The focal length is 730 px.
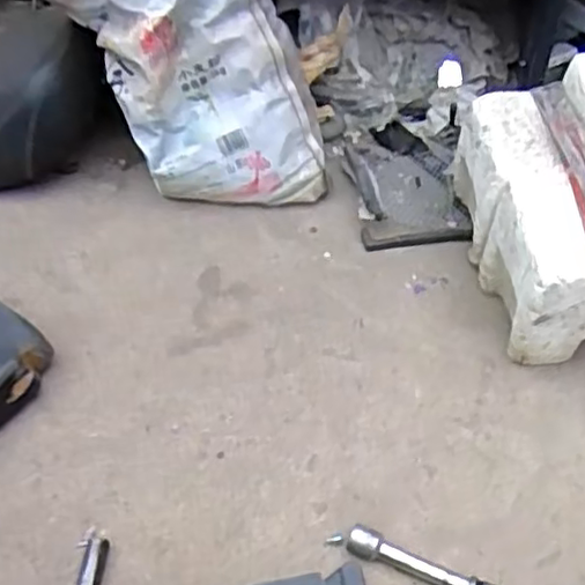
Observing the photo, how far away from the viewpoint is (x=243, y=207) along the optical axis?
0.853m

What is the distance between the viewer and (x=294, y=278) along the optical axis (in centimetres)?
78.0

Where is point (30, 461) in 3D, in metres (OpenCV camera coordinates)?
(-0.224, 0.147, 0.636)

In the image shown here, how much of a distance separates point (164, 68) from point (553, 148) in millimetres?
390

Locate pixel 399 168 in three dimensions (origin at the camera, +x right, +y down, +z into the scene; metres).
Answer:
(0.131, -0.149, 0.896)

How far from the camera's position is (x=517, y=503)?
605 millimetres

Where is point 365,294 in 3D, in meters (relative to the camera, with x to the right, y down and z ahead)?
(0.077, 0.003, 0.757)

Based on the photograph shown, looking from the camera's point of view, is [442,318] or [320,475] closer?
[320,475]

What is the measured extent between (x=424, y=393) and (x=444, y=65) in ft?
1.559

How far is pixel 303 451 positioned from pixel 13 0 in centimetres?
82.0

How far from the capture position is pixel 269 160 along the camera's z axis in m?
0.823

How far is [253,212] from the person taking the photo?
0.849 m

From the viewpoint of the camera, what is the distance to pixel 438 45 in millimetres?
970

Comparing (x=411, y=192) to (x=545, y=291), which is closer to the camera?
(x=545, y=291)

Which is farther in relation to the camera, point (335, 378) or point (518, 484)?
point (335, 378)

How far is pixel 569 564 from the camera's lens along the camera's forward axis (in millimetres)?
563

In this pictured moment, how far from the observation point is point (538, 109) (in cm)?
72.5

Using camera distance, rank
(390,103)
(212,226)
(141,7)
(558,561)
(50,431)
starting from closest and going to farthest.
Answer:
(558,561), (50,431), (141,7), (212,226), (390,103)

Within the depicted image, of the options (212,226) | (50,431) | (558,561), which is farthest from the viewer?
(212,226)

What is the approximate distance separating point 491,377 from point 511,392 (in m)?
0.025

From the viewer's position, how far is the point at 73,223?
33.06 inches

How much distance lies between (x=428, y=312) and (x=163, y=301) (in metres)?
0.274

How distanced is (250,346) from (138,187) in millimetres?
278
